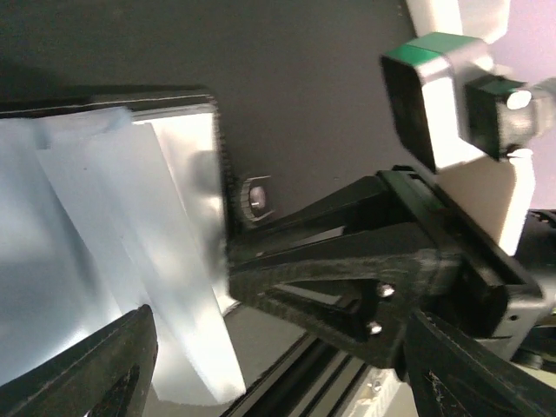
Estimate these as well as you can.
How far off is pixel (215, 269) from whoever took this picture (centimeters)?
15.3 cm
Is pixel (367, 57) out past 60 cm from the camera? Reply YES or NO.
NO
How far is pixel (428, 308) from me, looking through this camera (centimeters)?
12.9 cm
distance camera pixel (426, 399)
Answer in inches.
3.2 in
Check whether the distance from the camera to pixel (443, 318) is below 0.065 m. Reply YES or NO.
NO
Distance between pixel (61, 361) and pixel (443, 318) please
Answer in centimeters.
12.1 cm
